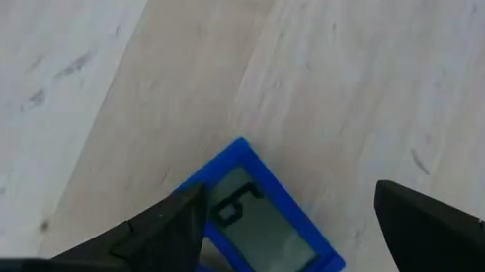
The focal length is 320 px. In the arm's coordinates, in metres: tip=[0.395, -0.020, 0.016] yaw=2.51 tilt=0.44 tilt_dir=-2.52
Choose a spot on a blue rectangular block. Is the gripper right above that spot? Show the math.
Blue rectangular block: pixel (273, 236)
Going straight down, the gripper lands at: (284, 188)
Gap right in the image ≈ -0.004 m
Gap up in the image ≈ -0.018 m
Image right, in the arm's axes = (cos(yaw), sin(yaw)) = (cos(2.51), sin(2.51)) = (-0.807, 0.590)
Image up, in the arm's axes = (-sin(yaw), cos(yaw)) = (-0.590, -0.807)
Move = gap right · image right + gap up · image up = -0.004 · (-0.807, 0.590) + (-0.018) · (-0.590, -0.807) = (0.014, 0.012) m
Target = tip + move = (0.395, -0.020) + (0.014, 0.012) = (0.409, -0.008) m
Distance to move = √(0.014² + 0.012²) = 0.018 m
Lined up (within 0.02 m)? 0.018 < 0.02, so yes
